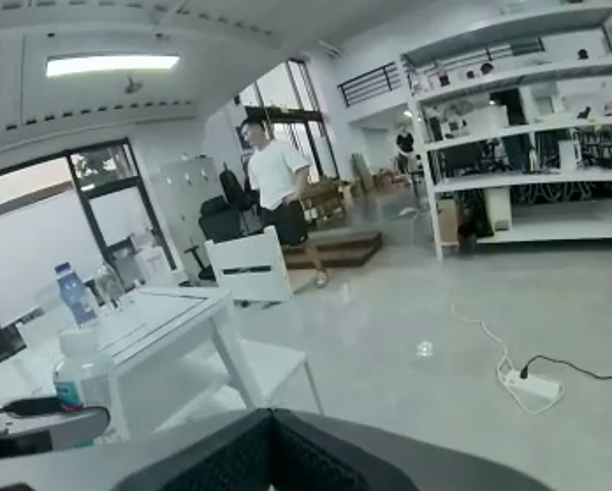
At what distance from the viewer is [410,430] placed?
842 millimetres

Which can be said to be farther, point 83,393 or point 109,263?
point 109,263

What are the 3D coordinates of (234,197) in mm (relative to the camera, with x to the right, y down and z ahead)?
(-1113, -770, 4117)

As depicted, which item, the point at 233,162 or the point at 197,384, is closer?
the point at 197,384

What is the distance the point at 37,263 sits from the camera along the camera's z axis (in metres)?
2.39

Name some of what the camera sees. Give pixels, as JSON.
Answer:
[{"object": "power strip", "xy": [533, 384]}]

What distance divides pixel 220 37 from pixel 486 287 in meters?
3.23

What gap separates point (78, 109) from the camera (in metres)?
2.56

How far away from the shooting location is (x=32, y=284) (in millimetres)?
2301

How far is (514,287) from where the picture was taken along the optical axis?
156.0cm

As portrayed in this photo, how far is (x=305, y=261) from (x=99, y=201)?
9.907 feet

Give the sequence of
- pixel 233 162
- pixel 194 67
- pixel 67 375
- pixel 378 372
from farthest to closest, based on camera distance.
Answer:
1. pixel 233 162
2. pixel 194 67
3. pixel 378 372
4. pixel 67 375

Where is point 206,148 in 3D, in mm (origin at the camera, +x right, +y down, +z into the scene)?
(-1698, -1735, 4395)

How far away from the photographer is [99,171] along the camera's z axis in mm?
3148

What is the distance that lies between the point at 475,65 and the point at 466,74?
0.10m

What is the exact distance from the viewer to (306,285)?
2.67 m

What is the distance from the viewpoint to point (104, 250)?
3123 mm

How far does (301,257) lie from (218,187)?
5.664ft
